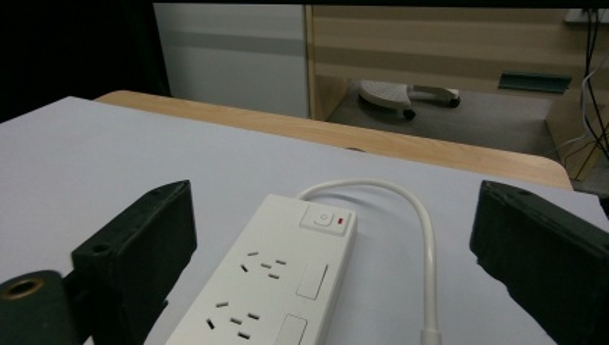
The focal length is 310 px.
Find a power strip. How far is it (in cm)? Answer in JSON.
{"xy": [265, 302], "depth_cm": 20.1}
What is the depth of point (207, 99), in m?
1.778
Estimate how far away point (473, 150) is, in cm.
40.8
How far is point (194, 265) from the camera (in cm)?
25.7
